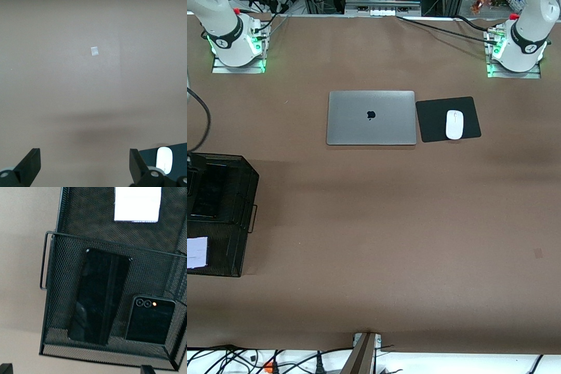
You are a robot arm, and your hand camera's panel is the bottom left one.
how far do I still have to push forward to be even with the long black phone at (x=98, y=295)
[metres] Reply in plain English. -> 0.186 metres forward.
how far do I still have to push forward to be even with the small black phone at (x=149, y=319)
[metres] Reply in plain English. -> 0.197 metres forward.
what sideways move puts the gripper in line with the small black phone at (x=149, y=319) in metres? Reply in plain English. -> Something like 0.107 metres to the right.
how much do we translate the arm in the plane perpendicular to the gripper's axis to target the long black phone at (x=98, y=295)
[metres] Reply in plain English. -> Shift 0.022 metres to the right and 0.032 metres up.
